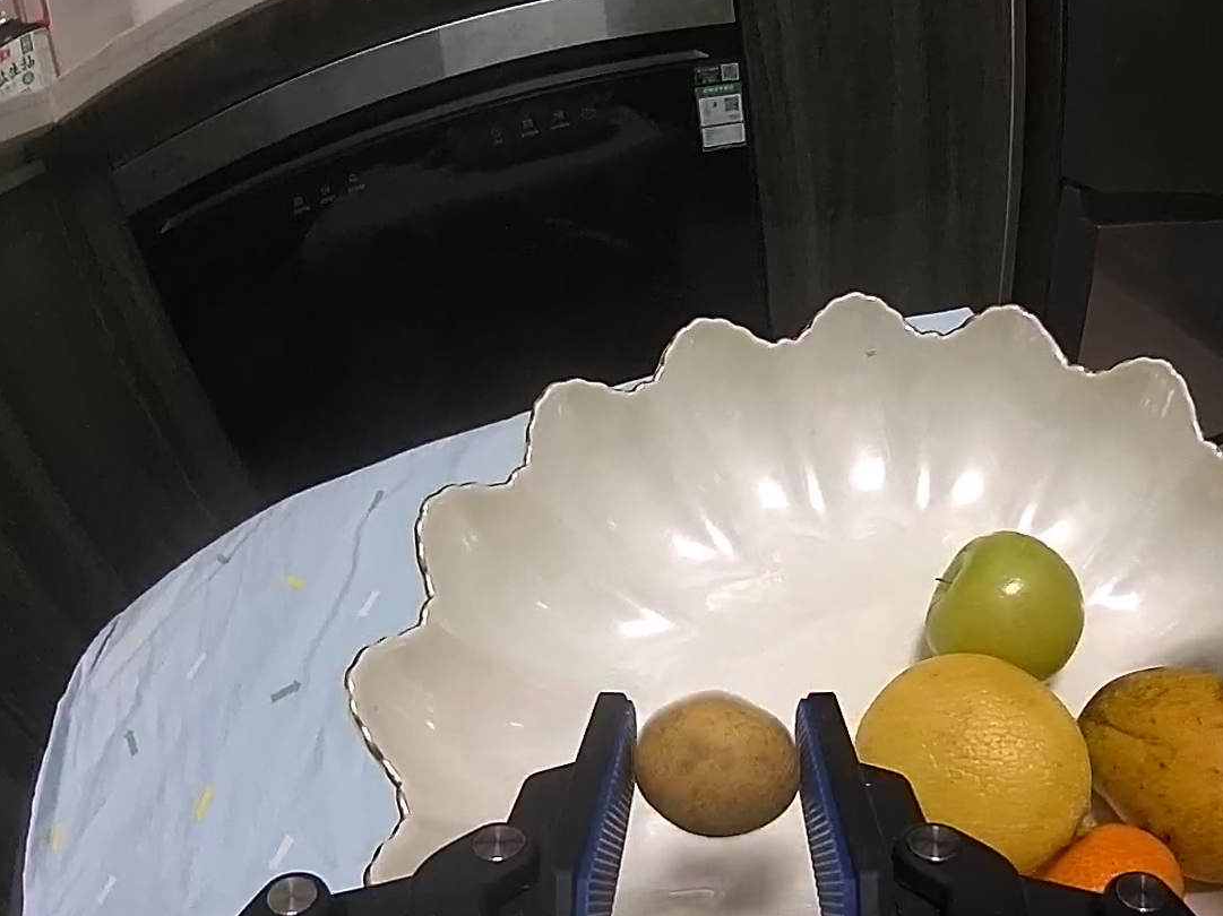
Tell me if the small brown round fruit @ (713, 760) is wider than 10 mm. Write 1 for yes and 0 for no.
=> 1
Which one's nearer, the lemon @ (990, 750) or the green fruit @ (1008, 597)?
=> The lemon
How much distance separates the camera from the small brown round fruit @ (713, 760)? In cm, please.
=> 10.2 cm
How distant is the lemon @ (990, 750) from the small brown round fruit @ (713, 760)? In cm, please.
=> 7.0 cm
